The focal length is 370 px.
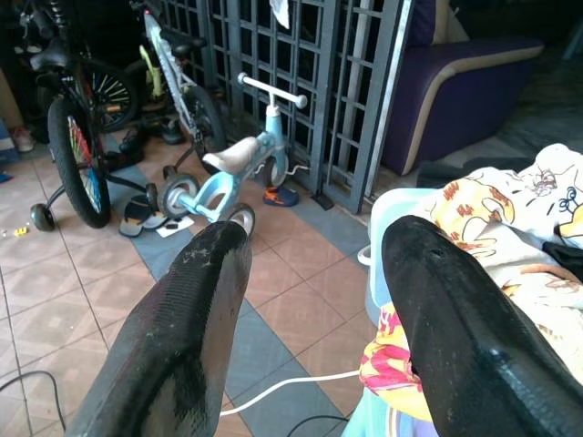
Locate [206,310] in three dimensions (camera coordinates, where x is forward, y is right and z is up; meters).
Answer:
(0.064, -0.016, -0.016)

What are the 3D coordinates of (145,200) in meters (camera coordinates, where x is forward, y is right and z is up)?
(1.398, -0.582, 0.064)

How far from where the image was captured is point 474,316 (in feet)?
0.202

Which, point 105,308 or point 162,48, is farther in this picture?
point 162,48

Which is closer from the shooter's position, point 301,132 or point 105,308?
point 105,308

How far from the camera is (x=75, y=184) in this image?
108.7 cm

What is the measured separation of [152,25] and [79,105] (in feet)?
1.879

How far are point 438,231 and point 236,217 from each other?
3.703 ft

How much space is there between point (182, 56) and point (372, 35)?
2.532 feet

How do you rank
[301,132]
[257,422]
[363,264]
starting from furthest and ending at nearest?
[301,132] > [363,264] > [257,422]

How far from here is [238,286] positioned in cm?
8.8

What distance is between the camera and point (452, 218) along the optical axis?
1.008ft

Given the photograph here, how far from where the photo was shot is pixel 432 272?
7.4cm

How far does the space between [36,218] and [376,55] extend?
1257 mm

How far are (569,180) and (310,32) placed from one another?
119.9 centimetres

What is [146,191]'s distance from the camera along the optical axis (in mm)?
1356

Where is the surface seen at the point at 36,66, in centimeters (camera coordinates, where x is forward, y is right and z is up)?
(119.8, -86.3, 49.8)

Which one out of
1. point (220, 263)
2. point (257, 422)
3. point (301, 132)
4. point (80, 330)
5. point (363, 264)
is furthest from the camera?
point (301, 132)

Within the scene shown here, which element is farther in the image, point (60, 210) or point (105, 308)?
point (60, 210)

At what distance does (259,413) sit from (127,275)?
605 millimetres

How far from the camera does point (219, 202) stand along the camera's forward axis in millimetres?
1336

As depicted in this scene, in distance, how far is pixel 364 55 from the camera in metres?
1.181

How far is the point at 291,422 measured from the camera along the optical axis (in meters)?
0.862
